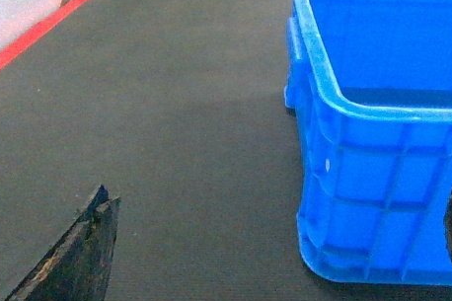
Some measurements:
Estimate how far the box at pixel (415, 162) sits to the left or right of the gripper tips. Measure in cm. right: 9.9 centimetres
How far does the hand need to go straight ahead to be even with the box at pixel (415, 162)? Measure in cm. 12.6 centimetres
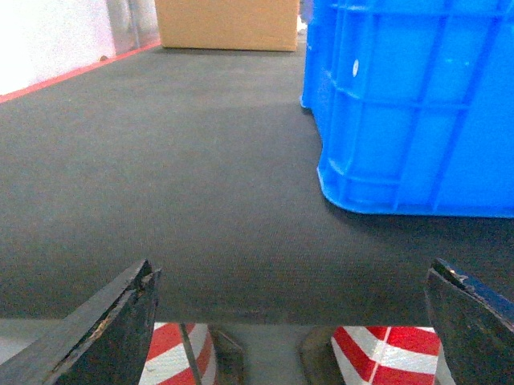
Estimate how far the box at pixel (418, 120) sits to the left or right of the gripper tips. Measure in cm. right: 9.2 centimetres
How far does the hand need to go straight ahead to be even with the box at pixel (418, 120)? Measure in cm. 13.2 centimetres
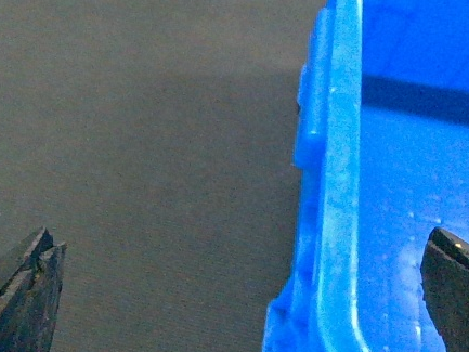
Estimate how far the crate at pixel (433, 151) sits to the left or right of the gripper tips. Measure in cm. right: 19.9 centimetres
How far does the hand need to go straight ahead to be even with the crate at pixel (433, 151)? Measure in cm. 26.2 centimetres
